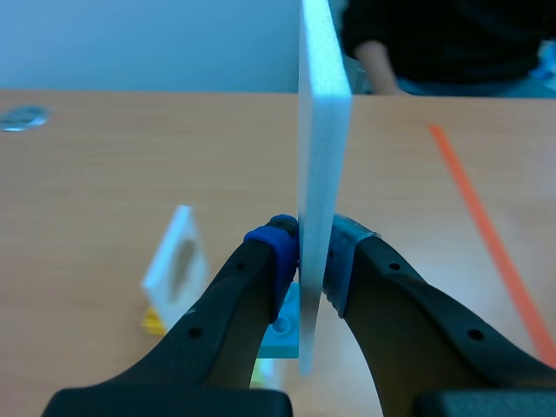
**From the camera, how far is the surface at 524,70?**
0.841 m

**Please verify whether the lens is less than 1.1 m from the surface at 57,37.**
yes

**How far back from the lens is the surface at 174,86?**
0.929 m

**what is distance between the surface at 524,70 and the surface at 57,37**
1.126 m

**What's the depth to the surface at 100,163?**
0.484 m

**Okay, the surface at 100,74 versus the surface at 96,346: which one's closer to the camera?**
the surface at 96,346

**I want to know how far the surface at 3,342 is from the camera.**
0.314 m

